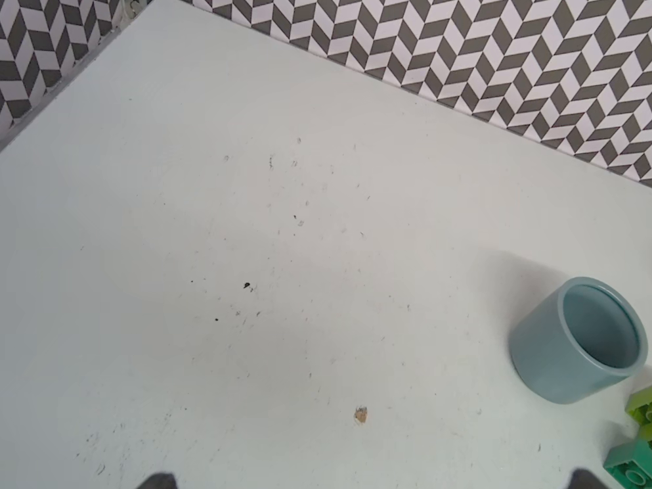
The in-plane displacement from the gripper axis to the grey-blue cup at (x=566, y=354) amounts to 16 centimetres right and 13 centimetres down.
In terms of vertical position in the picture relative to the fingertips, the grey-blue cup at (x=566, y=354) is further up.
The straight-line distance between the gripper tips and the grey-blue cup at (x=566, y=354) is 28 centimetres.
